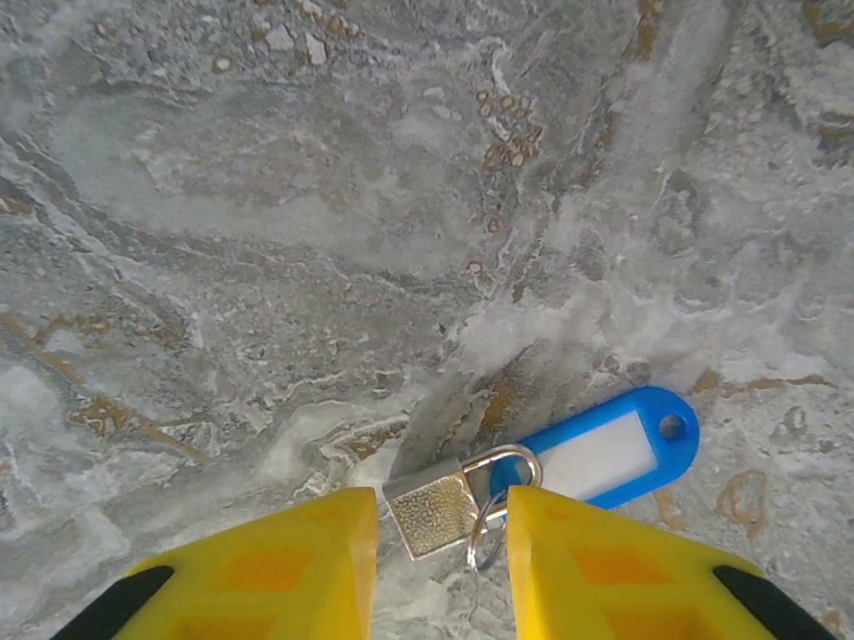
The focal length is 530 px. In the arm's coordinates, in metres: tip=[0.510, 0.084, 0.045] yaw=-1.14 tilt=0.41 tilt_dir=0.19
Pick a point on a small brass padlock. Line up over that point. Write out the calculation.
Small brass padlock: at (434, 507)
Where the gripper would land: (430, 478)
Error right in the image ≈ 0.001 m
Error up in the image ≈ -0.007 m
Image right, in the arm's axes = (cos(yaw), sin(yaw)) = (cos(-1.14), sin(-1.14)) = (0.418, -0.909)
Image up, in the arm's axes = (-sin(yaw), cos(yaw)) = (0.909, 0.418)
Move = error right × image right + error up × image up = 0.001 × (0.418, -0.909) + (-0.007) × (0.909, 0.418) = (-0.006, -0.004) m
Goal = tip + move = (0.510, 0.084) + (-0.006, -0.004) = (0.504, 0.080) m
Distance to move = √((-0.006)² + (-0.004)²) = 0.007 m
Already lined up (within 0.02 m)? 0.007 < 0.02, so yes
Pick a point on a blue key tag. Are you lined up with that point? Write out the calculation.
Blue key tag: at (630, 446)
Where the gripper would land: (430, 478)
Error right in the image ≈ 0.045 m
Error up in the image ≈ 0.005 m
Image right, in the arm's axes = (cos(yaw), sin(yaw)) = (cos(-1.14), sin(-1.14)) = (0.418, -0.909)
Image up, in the arm's axes = (-sin(yaw), cos(yaw)) = (0.909, 0.418)
Move = error right × image right + error up × image up = 0.045 × (0.418, -0.909) + 0.005 × (0.909, 0.418) = (0.023, -0.039) m
Goal = tip + move = (0.510, 0.084) + (0.023, -0.039) = (0.533, 0.045) m
Distance to move = √(0.023² + (-0.039)²) = 0.045 m
Lined up (within 0.02 m)? 0.045 ≥ 0.02, so no
